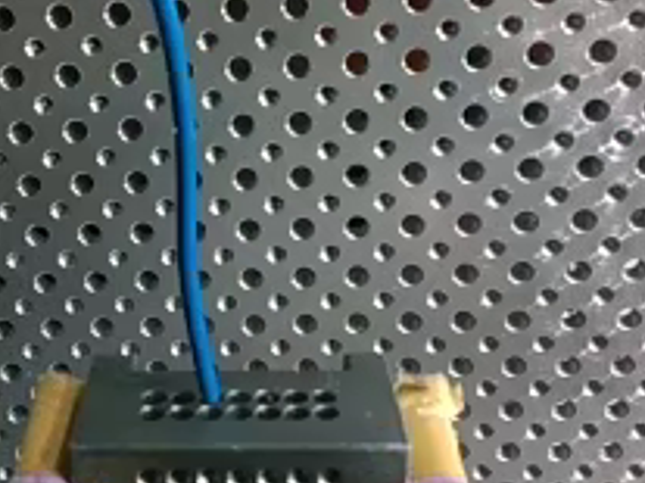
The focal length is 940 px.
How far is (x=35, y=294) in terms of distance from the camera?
0.354m

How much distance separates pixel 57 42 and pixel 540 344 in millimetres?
211

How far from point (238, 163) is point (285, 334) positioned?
0.239 feet

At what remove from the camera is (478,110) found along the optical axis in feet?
1.082

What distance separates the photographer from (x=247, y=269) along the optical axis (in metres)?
0.353

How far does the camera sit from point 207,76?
319mm

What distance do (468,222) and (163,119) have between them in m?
0.117

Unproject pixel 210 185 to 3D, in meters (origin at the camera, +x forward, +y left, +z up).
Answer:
(0.337, 0.040, 0.020)

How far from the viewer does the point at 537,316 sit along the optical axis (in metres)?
0.363

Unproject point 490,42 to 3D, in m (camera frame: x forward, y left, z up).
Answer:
(0.314, -0.054, 0.064)

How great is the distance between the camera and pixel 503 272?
1.165 ft

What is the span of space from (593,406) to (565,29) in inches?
5.96

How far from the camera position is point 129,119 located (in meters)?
0.330

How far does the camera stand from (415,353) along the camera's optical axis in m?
0.368

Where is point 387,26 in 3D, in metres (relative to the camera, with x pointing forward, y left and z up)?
(0.317, -0.021, 0.071)

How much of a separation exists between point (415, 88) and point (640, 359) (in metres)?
0.140

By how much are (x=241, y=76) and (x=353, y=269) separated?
0.283 feet

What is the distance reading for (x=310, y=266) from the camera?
0.353 m
